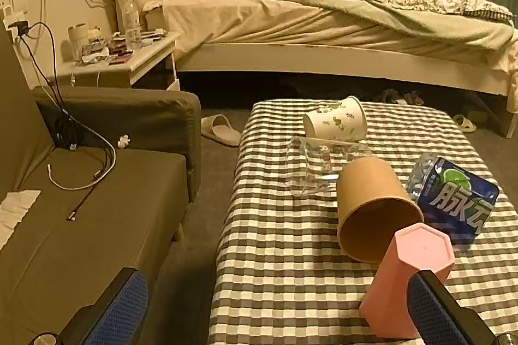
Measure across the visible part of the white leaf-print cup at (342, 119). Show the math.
Real span ≈ 9.3 cm
Edges: (303, 119), (365, 119)
Span in the image = 365 − 303 = 62 px
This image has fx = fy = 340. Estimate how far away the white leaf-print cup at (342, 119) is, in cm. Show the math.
Distance = focal length × real span ÷ span in the image = 340 × 9.3 ÷ 62 = 51.0 cm
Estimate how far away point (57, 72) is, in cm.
102.6
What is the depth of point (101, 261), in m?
0.579
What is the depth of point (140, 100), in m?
0.836
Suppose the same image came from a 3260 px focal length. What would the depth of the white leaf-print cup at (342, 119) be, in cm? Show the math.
Distance = focal length × real span ÷ span in the image = 3260 × 9.3 ÷ 62 = 489.0 cm
